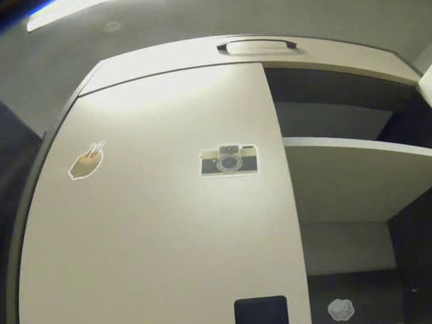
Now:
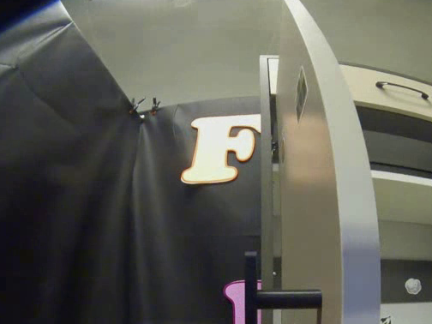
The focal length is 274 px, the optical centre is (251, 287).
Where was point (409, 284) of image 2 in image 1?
[334, 307]
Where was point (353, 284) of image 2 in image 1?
moved
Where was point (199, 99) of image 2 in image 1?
hidden
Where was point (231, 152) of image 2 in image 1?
hidden
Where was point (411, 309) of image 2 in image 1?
out of view
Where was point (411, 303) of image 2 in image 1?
out of view
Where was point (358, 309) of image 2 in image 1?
moved
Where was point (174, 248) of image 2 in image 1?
hidden
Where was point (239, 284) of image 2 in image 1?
hidden
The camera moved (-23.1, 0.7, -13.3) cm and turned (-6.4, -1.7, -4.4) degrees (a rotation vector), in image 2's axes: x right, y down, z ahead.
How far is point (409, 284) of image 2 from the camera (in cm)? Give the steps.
Same point in image 1: (334, 307)
Lens distortion: too large to triangulate
Estimated depth ≈ 60.5 cm
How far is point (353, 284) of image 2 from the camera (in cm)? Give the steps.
Same point in image 1: it moved, so can't triangulate
Estimated depth ≈ 9.8 cm
